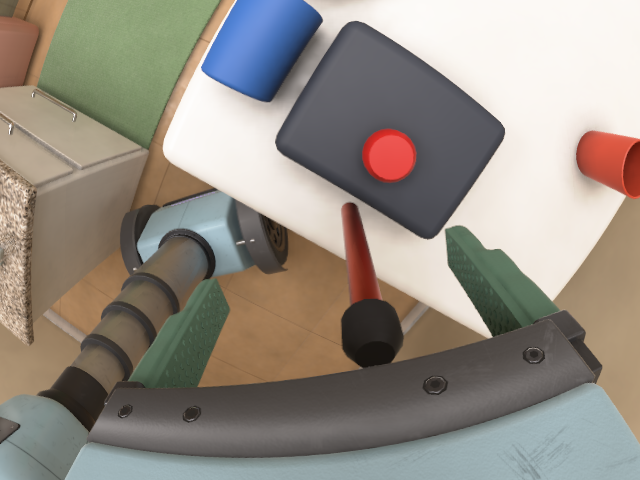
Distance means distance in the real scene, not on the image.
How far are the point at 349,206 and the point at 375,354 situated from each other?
0.169m

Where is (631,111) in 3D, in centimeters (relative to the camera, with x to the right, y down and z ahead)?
(44.4, -18.3, 28.4)

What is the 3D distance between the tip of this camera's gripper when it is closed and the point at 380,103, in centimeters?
16.7

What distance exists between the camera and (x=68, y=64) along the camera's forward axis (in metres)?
0.991

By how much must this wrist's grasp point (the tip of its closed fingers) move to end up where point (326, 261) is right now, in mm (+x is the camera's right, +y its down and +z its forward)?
(22, 74, 1197)

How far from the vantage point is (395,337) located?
0.121 m

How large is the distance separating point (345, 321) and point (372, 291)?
0.026 metres

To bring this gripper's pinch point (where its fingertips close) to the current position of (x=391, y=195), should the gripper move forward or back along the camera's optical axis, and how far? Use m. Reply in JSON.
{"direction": "forward", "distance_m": 0.129}

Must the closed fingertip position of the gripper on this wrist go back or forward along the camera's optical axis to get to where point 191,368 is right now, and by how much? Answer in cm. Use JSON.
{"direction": "back", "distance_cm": 4.0}

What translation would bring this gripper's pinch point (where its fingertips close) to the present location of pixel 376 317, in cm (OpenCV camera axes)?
(1.7, 1.5, -2.9)

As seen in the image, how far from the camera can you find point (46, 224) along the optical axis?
0.687 m

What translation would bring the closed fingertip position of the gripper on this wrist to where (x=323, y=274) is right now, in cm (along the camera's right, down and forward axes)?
(1.0, 13.1, 122.2)

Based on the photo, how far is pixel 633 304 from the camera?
498 mm

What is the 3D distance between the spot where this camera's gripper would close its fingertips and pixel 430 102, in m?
0.185

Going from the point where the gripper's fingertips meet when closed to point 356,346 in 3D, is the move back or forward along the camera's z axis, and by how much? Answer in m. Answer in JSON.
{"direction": "back", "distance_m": 0.032}

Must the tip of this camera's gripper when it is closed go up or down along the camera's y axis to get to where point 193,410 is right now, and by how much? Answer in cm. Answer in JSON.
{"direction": "down", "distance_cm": 2.1}

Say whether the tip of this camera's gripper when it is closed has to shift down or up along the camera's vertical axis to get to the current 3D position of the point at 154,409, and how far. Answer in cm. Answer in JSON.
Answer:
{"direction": "down", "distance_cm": 2.4}

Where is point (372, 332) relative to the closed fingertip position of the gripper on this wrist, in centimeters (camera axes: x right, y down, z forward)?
(1.5, 2.0, -3.2)

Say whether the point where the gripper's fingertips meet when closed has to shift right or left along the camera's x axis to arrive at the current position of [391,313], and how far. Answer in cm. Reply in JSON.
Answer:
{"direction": "right", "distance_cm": 2.4}
